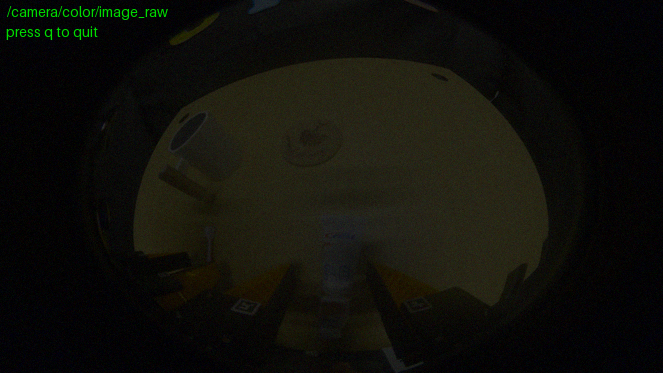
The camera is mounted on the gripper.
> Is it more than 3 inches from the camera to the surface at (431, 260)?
Yes.
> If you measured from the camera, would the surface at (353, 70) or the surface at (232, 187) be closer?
The surface at (232, 187).
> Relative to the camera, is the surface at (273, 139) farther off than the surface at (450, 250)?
Yes.
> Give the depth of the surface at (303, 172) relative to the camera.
7 inches.
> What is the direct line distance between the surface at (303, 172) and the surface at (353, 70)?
13 inches.
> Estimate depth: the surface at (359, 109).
9 inches.
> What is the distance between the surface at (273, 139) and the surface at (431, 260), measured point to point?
10 inches.
